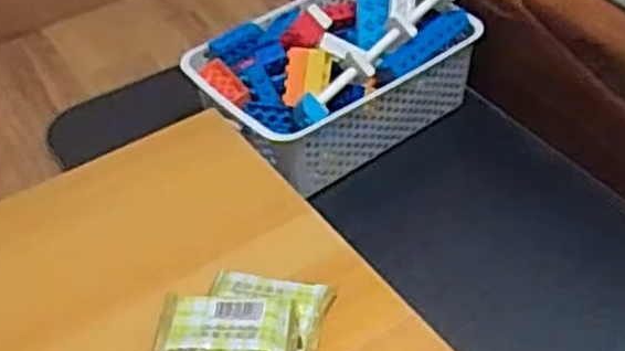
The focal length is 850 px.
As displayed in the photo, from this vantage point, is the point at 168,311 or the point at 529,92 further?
the point at 529,92

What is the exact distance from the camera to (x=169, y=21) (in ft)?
6.243

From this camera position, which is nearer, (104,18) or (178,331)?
(178,331)

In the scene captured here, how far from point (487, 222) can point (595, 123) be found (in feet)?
0.523

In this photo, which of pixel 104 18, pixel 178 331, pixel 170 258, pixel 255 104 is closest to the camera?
pixel 178 331

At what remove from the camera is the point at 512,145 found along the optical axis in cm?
97.9

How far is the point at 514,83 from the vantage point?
0.996 meters

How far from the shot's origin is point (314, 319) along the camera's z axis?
58.3 centimetres

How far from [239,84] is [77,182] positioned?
0.293 m

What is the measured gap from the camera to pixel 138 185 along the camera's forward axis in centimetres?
70.3

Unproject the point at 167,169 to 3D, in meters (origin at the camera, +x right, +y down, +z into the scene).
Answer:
(-0.120, -0.005, 0.712)

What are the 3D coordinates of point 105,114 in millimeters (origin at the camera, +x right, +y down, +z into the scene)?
(-261, -77, 1082)

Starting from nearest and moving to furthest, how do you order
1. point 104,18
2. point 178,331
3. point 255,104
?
point 178,331 → point 255,104 → point 104,18

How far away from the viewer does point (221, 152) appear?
2.375 feet

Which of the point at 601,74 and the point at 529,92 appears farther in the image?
the point at 529,92

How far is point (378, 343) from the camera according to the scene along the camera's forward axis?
22.62 inches

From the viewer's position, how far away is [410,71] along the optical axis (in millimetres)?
940

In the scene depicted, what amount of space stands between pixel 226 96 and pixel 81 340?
14.93 inches

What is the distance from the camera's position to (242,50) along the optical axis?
0.990 meters

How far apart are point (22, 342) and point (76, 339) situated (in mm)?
38

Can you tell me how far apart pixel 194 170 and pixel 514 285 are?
34.0cm

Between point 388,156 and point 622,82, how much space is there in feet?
0.911

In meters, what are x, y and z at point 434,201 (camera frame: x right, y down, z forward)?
(0.135, 0.029, 0.938)
